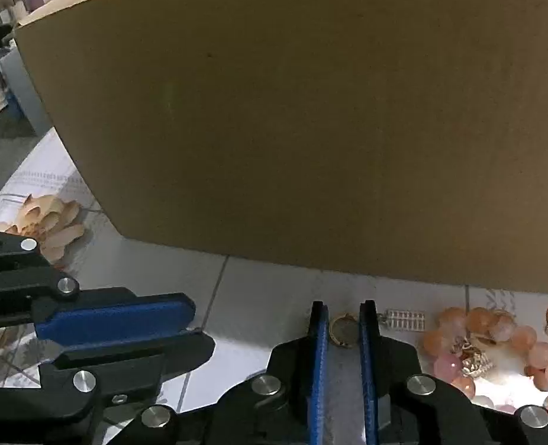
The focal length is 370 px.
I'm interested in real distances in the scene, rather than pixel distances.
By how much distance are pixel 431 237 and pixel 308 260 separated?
0.169 feet

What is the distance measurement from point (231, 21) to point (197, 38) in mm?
11

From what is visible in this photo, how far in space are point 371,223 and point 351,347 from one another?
48 millimetres

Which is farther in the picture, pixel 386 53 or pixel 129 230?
pixel 129 230

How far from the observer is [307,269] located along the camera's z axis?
14.9 cm

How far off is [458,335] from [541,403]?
0.043m

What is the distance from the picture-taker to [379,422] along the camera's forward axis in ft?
0.221

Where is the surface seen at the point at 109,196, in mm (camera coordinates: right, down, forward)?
(-74, -11, 151)

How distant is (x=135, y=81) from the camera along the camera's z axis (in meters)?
0.096

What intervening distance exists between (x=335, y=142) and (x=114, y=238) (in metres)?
0.136

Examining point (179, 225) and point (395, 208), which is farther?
point (179, 225)

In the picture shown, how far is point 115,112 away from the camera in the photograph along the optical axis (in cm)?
10.9

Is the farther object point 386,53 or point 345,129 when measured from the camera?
point 345,129

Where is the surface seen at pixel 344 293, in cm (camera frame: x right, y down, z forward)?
(2.8, 2.8, 14.0)

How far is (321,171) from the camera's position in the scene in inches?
4.11

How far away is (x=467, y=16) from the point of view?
0.184ft

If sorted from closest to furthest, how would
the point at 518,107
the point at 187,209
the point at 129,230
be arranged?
the point at 518,107 < the point at 187,209 < the point at 129,230

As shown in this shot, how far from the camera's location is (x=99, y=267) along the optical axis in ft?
0.556

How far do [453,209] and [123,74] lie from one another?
10.7 centimetres

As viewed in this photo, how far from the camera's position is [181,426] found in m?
0.070

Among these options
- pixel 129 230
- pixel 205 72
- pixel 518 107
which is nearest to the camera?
pixel 518 107

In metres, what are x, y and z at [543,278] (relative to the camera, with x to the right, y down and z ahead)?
(0.103, 0.022, 0.112)

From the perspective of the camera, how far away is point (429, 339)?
11.9 cm
